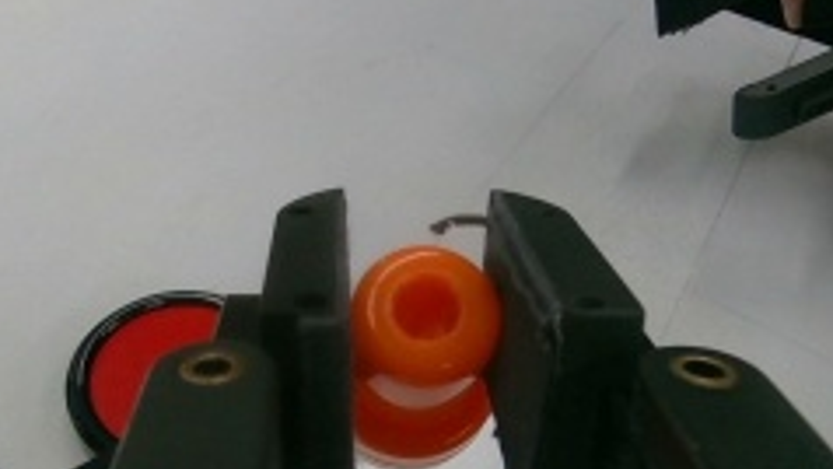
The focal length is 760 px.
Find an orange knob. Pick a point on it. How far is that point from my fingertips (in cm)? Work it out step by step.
Where the fingertips would meet: at (397, 296), depth: about 10.8 cm
Orange knob: at (421, 320), depth: about 10.7 cm
Forward = object depth - fingertip depth = 10.7 - 10.8 = -0.1 cm
Right of the fingertips: about 0.3 cm
Down from the fingertips: about 0.3 cm
Total distance = sqrt(forward^2 + right^2 + down^2) = sqrt((-0.1)^2 + 0.3^2 + 0.3^2) = 0.4 cm
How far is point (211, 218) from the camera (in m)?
0.29
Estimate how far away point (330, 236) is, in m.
0.10
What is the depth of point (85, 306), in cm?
25.9
